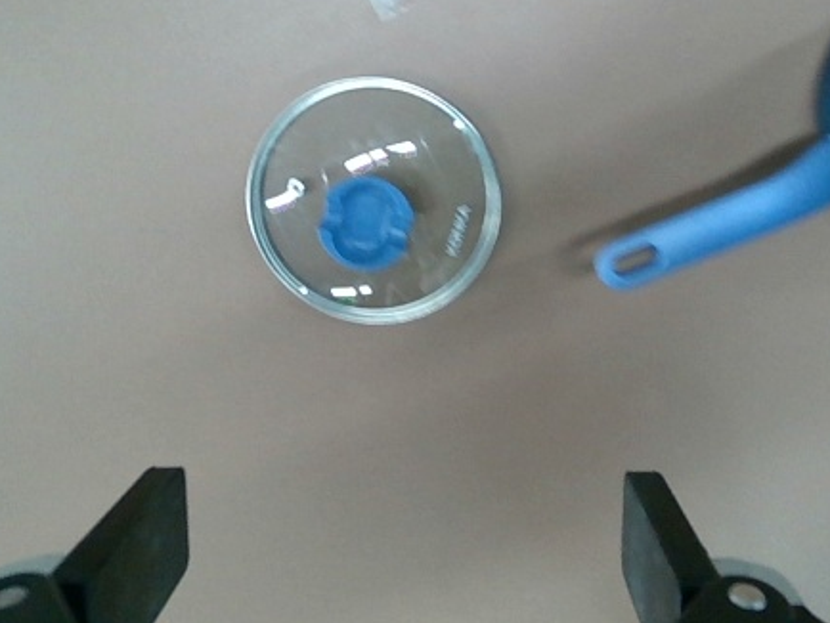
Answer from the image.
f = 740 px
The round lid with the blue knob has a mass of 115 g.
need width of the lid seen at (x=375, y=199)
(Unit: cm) 17.4 centimeters
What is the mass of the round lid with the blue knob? The mass of the round lid with the blue knob is 115 g.
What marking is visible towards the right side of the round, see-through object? Small, pale lettering is printed near its right edge.
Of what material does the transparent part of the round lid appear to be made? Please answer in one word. Glass
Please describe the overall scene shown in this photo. A round, transparent lid with a blue knob rests on a plain, greyish-beige surface. A blue handle with a hole near its end extends into view from the right. Two dark gripper fingers are visible at the lower corners.
